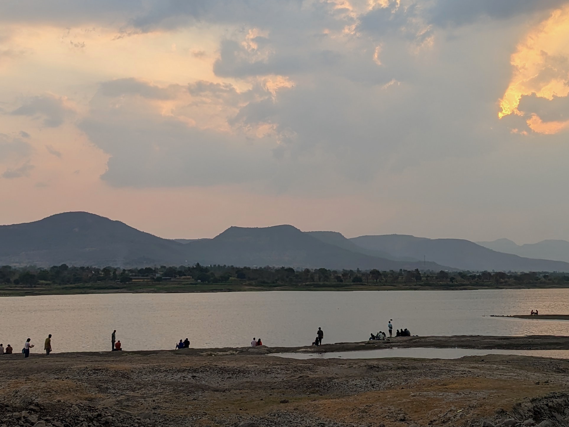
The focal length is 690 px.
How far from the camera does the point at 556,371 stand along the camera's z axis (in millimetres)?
36732

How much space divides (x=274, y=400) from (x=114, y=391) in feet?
21.9

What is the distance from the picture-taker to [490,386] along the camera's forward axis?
27282 mm

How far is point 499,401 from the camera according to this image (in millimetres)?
22560

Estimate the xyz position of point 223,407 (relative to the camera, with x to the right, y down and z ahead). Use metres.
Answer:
(-2.23, 6.98, 25.54)

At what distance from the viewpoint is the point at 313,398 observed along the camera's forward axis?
26810 millimetres

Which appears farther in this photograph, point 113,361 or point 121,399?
point 113,361

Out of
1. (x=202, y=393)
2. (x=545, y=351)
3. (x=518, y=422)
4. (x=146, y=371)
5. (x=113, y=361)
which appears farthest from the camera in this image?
(x=545, y=351)

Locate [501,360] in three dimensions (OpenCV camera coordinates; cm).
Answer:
(1302, 880, 4252)

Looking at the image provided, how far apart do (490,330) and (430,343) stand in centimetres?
2105

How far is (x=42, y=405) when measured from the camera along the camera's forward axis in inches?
839

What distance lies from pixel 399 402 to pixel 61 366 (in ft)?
65.2

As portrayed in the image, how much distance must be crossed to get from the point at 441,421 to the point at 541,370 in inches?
715

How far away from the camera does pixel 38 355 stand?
156 feet

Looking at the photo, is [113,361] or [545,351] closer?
[113,361]

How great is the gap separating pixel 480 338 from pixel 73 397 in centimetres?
4447

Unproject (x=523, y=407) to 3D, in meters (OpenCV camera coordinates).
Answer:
(7.24, 5.85, 21.48)

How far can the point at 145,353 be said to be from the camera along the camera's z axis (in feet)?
166

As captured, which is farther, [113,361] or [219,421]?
[113,361]

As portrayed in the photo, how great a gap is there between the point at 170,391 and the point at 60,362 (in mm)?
14090

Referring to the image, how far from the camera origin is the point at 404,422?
817 inches

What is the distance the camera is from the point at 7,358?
44708 millimetres

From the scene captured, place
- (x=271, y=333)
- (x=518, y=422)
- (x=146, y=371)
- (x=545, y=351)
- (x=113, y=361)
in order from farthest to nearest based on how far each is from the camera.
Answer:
(x=271, y=333)
(x=545, y=351)
(x=113, y=361)
(x=146, y=371)
(x=518, y=422)
